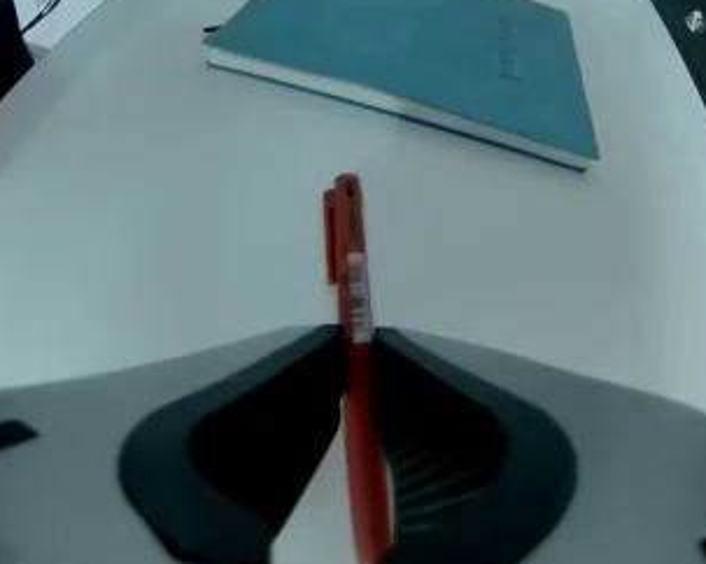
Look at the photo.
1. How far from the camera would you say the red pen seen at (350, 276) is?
~0.137 meters
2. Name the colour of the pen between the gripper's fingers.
The pen is red.
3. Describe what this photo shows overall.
A dark two-fingered gripper is holding a pen upright in the view, above a pale, smooth surface. A closed book or notebook lies on the surface beyond it. Small parts of other dark objects show at the upper corners.
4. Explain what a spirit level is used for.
A spirit level is used to check whether a surface is perfectly horizontal or vertical.
